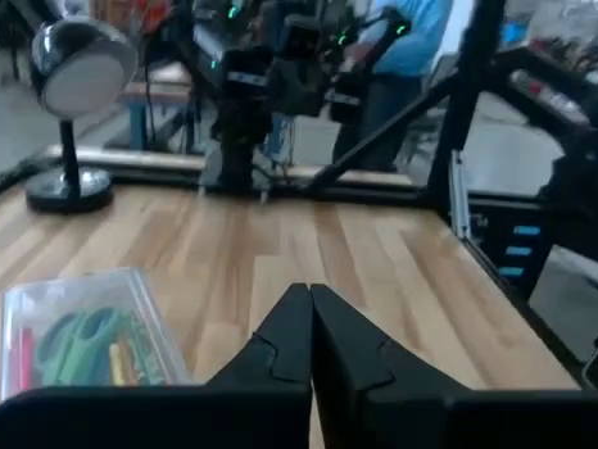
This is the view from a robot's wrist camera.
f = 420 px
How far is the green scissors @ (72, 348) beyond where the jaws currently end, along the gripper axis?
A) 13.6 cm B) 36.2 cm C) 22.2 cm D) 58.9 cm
C)
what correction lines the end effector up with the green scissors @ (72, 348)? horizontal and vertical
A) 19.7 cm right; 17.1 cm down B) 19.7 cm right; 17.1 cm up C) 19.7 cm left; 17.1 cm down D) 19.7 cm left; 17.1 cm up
C)
